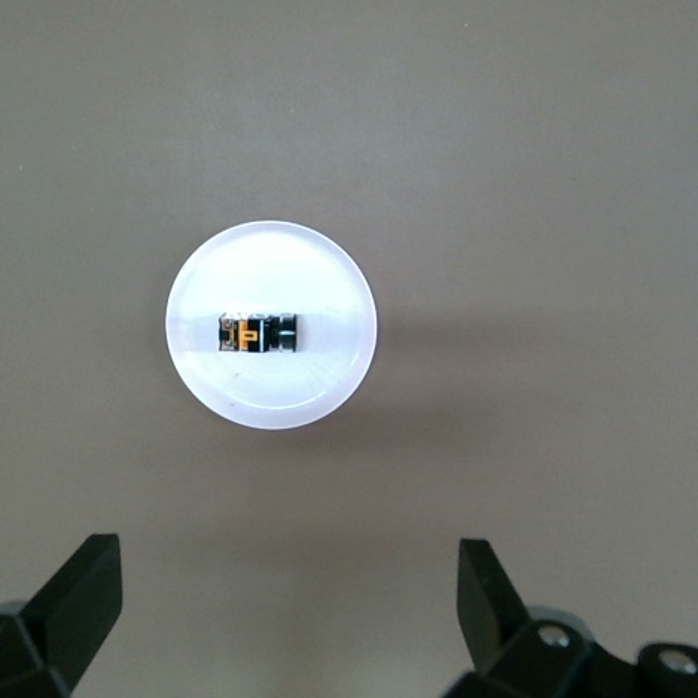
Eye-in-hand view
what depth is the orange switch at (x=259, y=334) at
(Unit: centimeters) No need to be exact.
About 49 cm.
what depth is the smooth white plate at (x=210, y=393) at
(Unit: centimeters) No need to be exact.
About 53 cm.
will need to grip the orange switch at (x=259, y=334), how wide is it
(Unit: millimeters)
Looks like 33 mm.
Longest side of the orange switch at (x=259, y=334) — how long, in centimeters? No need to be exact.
I'd say 7 cm.
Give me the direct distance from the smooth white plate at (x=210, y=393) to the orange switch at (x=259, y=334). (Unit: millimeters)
I get 83 mm.
